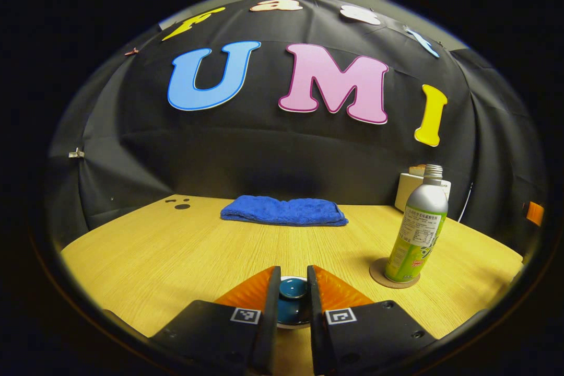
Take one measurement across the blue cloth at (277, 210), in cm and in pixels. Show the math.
Real span: about 32.9 cm
Edge pixels: (223, 208), (343, 214)
Apparent span = sqrt((343 - 223)^2 + (214 - 208)^2) = 120 px
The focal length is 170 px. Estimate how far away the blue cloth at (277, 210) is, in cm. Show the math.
Distance from the camera = focal length * real span / apparent span = 170 * 32.9 / 120 = 46.6 cm
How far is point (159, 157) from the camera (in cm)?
46.6
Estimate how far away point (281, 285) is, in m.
0.112
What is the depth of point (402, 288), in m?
0.154
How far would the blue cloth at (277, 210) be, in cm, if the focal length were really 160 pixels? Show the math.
Distance from the camera = focal length * real span / apparent span = 160 * 32.9 / 120 = 43.9 cm
